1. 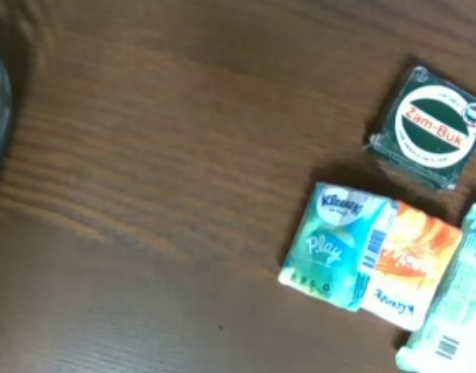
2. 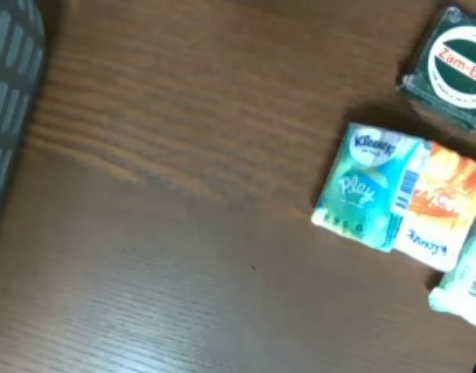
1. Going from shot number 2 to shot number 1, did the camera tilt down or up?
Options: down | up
up
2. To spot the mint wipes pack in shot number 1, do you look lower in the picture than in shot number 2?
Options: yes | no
yes
